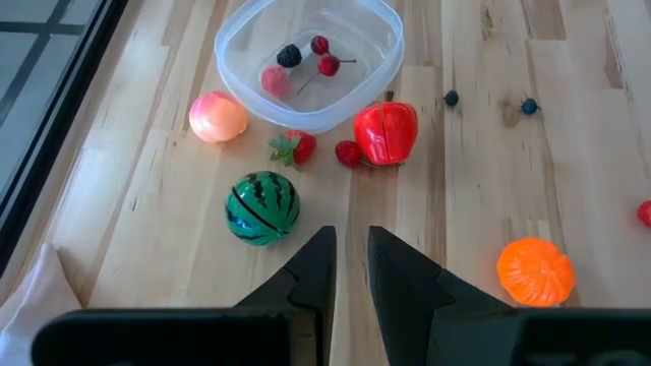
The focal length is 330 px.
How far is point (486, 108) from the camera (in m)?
0.331
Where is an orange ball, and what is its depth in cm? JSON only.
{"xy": [218, 113], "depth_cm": 30.9}
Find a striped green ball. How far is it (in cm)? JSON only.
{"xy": [262, 201], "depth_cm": 25.1}
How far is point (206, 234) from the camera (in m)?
0.305
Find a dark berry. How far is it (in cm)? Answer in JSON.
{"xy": [290, 57], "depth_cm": 35.2}
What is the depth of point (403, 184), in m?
0.308
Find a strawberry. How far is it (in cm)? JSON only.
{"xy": [295, 143], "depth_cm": 30.4}
